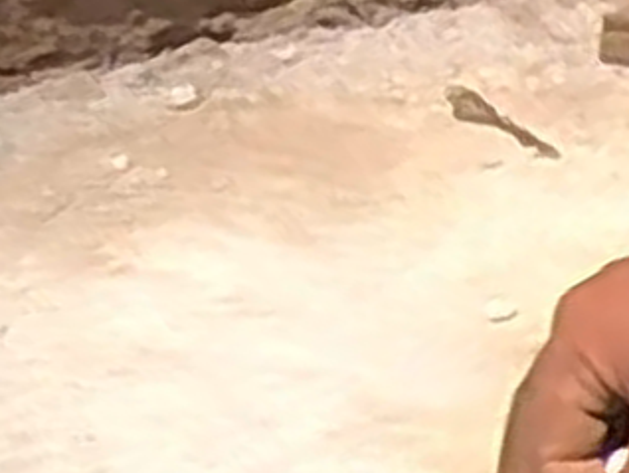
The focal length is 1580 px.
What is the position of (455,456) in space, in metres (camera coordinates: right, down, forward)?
(0.060, 0.092, 0.678)

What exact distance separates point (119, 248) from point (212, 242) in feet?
0.148

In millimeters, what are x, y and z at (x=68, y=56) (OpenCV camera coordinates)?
(-133, -97, 853)

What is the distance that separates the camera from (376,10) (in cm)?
88.9

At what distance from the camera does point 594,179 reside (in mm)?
810

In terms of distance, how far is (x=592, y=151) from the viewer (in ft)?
2.702

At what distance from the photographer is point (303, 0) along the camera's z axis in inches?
34.58

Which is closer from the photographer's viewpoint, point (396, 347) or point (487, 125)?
point (396, 347)

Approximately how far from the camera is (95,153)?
0.822 meters

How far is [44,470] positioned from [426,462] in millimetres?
160

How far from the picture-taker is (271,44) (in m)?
0.884

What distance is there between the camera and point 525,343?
0.727 meters

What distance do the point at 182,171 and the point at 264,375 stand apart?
14.6cm

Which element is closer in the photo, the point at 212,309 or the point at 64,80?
the point at 212,309

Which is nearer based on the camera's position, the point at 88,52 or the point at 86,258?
the point at 86,258

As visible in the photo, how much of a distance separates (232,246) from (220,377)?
0.084 metres

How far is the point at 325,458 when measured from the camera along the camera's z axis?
67.9cm

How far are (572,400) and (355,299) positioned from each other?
1.097 feet

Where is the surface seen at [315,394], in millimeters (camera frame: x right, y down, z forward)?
(0, 69, 704)

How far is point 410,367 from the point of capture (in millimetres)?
718

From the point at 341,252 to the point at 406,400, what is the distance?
0.098 m
